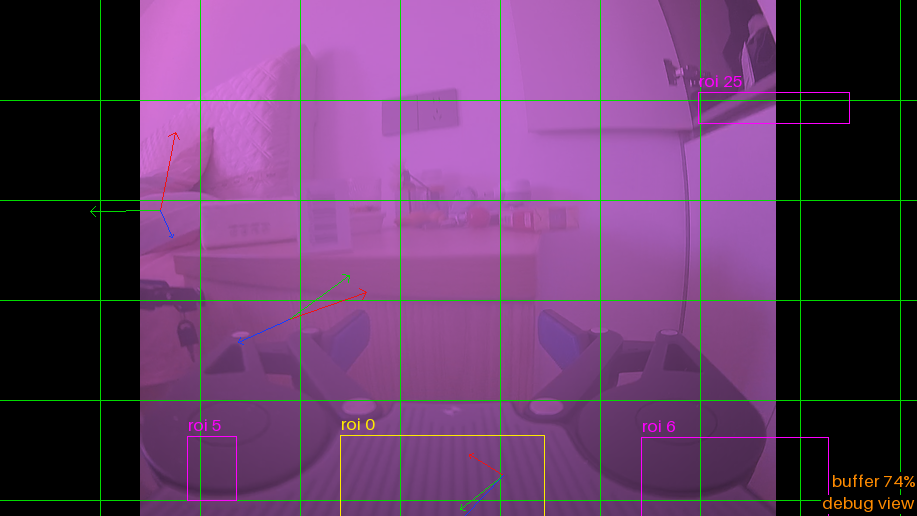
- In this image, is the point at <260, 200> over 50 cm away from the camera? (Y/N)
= N
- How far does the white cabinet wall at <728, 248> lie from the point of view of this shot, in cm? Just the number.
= 36.9
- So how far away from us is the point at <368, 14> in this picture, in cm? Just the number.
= 60.4
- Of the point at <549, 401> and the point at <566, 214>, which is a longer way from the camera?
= point at <566, 214>
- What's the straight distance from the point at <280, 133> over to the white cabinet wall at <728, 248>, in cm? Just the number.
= 88.0
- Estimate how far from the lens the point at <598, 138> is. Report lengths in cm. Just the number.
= 54.3
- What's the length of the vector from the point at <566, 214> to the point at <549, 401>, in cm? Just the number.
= 25.4
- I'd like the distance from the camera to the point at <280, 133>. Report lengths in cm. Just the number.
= 58.3
